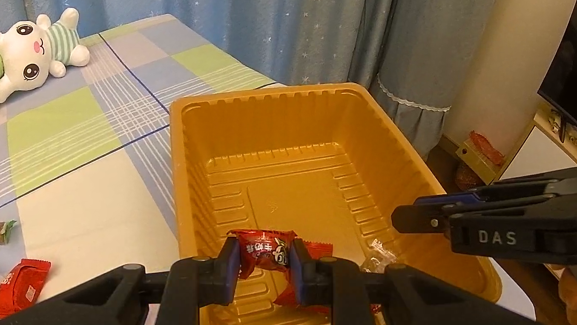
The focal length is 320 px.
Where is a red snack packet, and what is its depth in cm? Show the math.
Pixel: (263, 248)
Edge pixels: (261, 230), (269, 270)
Apparent span = √((269 − 261)² + (270 − 230)²) = 41 px
Real span ≈ 1.9 cm
Depth = focal length × real span ÷ apparent span = 320 × 1.9 ÷ 41 = 14.8 cm
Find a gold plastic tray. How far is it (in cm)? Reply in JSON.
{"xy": [315, 162], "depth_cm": 34.8}
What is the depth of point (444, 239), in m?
0.23
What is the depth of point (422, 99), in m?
1.16
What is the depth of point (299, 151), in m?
0.36
